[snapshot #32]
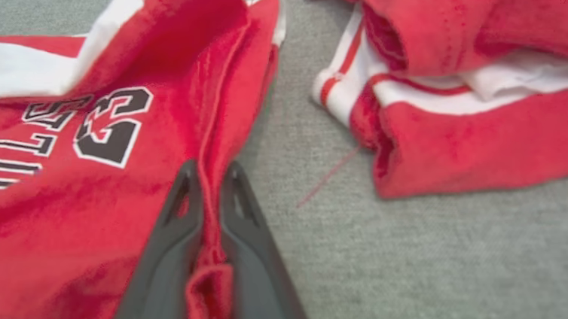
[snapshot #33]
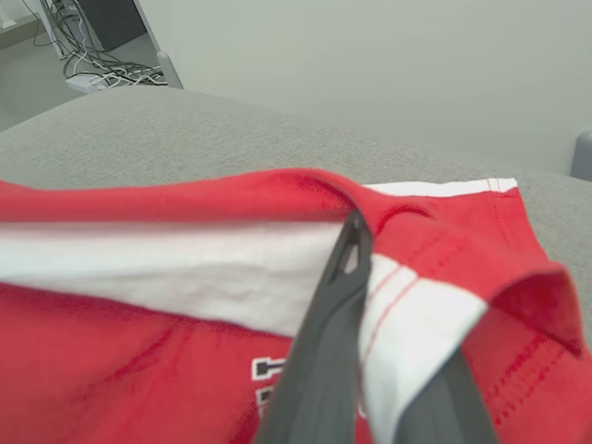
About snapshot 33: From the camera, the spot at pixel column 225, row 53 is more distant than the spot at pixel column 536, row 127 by 39.7 cm.
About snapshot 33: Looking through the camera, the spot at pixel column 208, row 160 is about 36.1 cm away.
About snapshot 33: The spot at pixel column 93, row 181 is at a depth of 37.0 cm.
